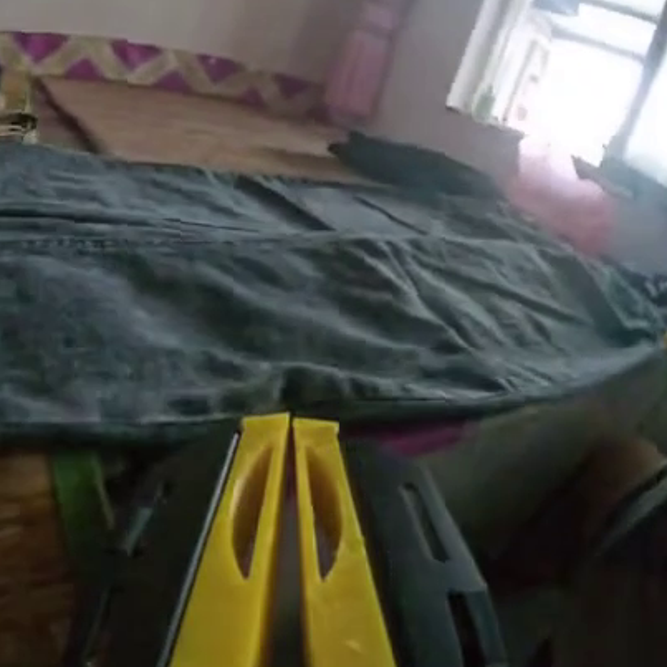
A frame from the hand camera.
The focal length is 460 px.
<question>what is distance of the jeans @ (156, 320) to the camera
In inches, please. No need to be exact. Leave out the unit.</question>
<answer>10</answer>
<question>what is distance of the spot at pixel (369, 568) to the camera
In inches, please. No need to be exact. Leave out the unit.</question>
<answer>3</answer>
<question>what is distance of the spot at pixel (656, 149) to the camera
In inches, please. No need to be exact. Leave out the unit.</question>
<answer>61</answer>
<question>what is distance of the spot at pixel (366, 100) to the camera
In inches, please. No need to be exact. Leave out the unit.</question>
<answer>90</answer>
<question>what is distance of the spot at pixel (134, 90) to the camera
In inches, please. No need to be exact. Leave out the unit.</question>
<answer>64</answer>
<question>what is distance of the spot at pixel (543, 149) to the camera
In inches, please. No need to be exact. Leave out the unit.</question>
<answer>55</answer>
